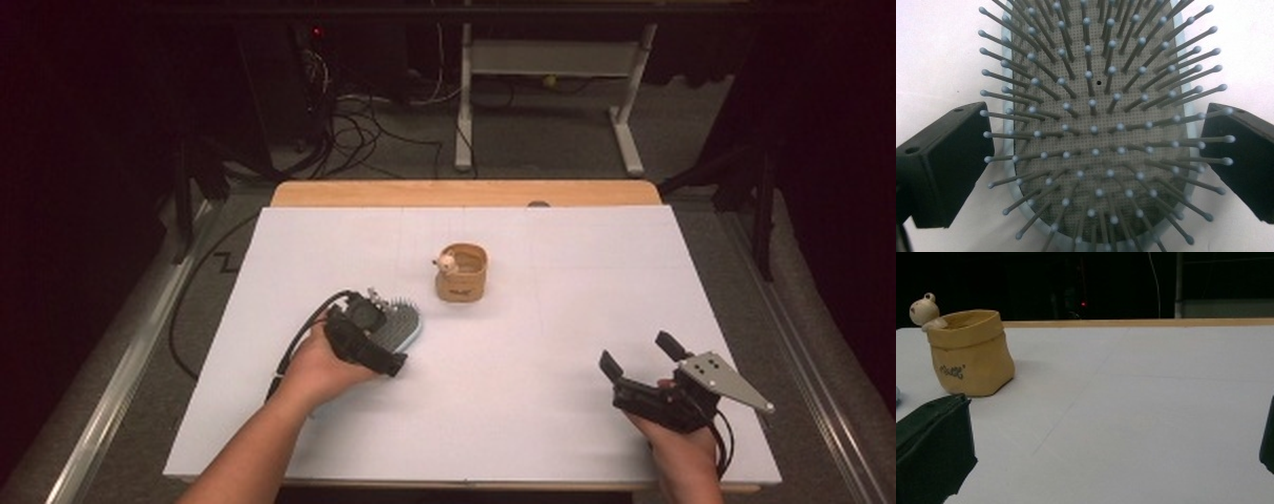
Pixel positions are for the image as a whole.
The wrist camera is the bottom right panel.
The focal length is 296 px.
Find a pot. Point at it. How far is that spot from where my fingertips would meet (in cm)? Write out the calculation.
Where the fingertips would meet: pixel (1115, 412), depth ≈ 11.2 cm
Pot: pixel (972, 355), depth ≈ 29.1 cm
Forward = object depth − fingertip depth = 29.1 − 11.2 = 17.9 cm
Right of the fingertips ≈ -12.7 cm
Down from the fingertips ≈ -4.6 cm
Distance = √(forward² + right² + down²) = √(17.9² + (-12.7)² + (-4.6)²) = 22.4 cm
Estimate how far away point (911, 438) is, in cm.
6.7
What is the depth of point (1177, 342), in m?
0.376
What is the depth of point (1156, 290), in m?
1.633
